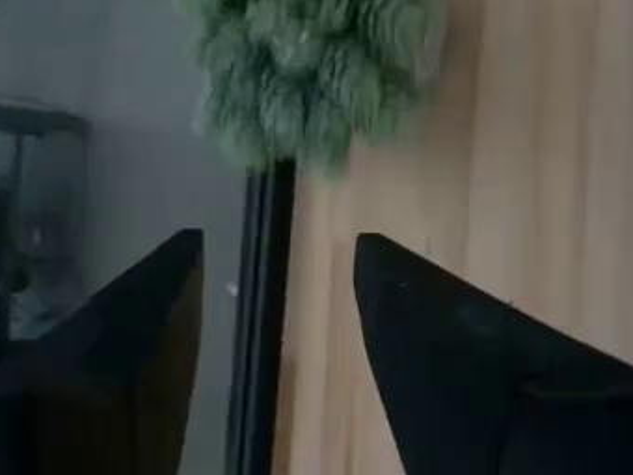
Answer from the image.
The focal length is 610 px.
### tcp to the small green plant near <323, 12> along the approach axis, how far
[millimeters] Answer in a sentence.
The fingertips would draw even with the small green plant near <323, 12> after a forward move of 161 mm.

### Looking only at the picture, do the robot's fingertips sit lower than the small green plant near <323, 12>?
Yes.

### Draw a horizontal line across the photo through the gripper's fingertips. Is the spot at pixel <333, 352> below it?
Yes.

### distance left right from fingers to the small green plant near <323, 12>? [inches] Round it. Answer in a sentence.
I need to move sideways to line up with the small green plant near <323, 12>, and the move is 1 in right.

